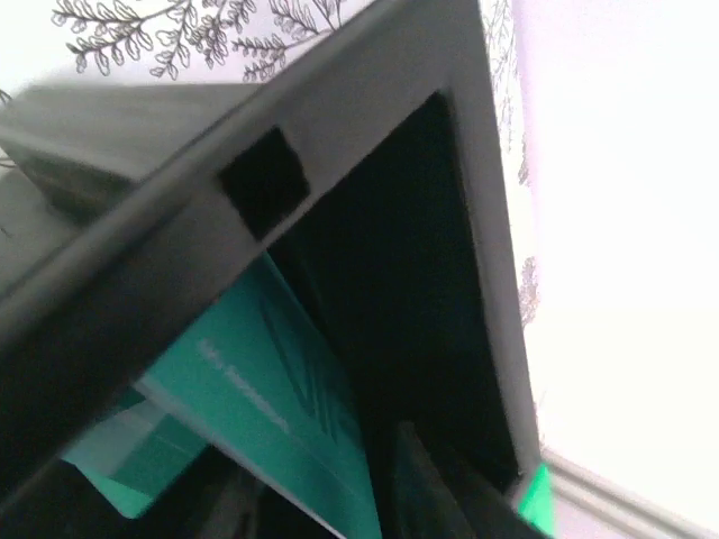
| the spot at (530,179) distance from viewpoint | 27.4 centimeters |
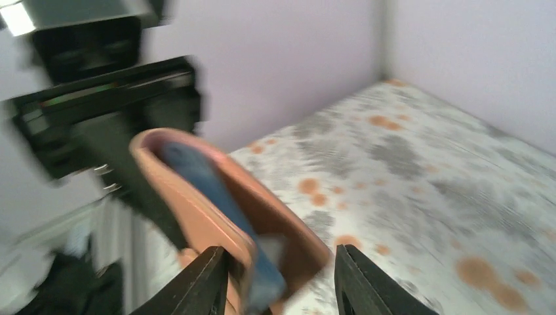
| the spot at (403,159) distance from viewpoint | 54.8 centimeters |
